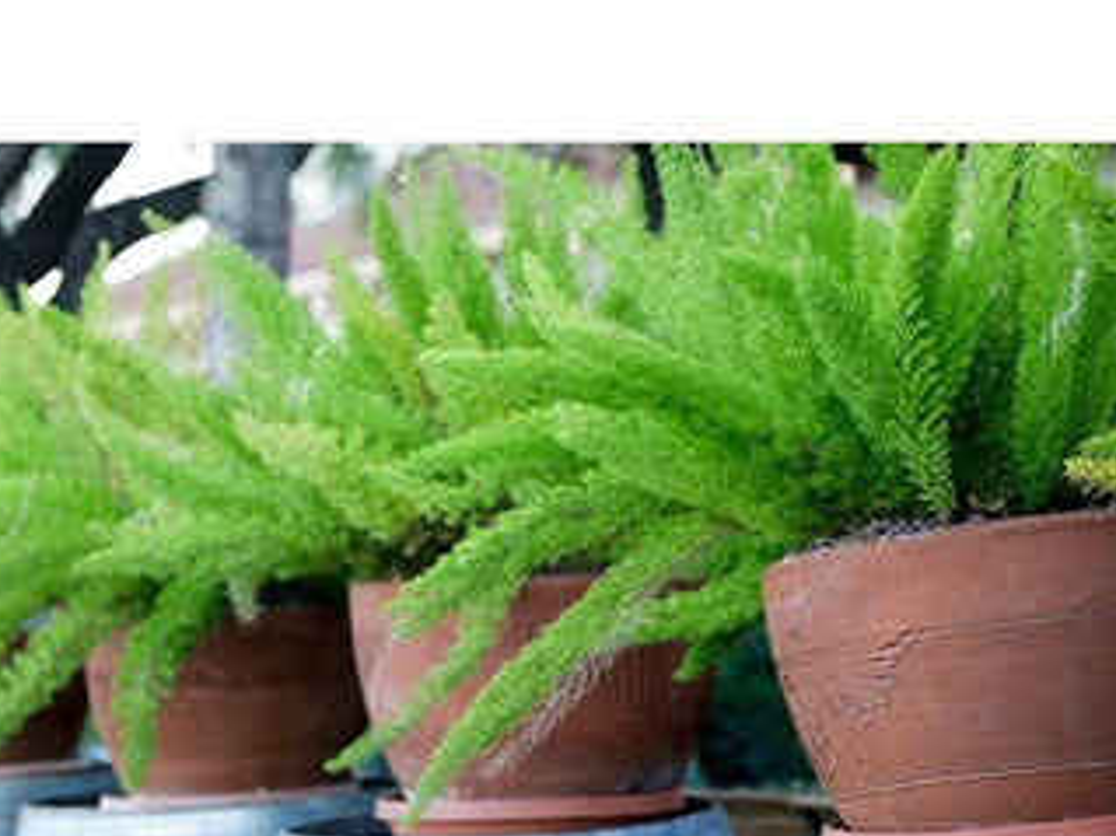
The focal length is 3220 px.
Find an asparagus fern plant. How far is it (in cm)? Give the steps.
Pixel: (400, 404)
Edge pixels: (372, 753), (449, 159)
Size in the image = √((449 − 372)² + (753 − 159)²) = 599 px
True size ≈ 76.1 cm
Depth = focal length × true size ÷ size in the image = 3220 × 76.1 ÷ 599 = 409.1 cm
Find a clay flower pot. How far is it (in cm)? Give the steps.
Pixel: (554, 743)
Edge pixels: (362, 680), (687, 760)
Size in the image = √((687 − 362)² + (760 − 680)²) = 335 px
True size ≈ 42.9 cm
Depth = focal length × true size ÷ size in the image = 3220 × 42.9 ÷ 335 = 412.4 cm
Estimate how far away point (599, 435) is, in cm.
335.9
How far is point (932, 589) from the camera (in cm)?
332.6
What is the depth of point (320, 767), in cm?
490.5
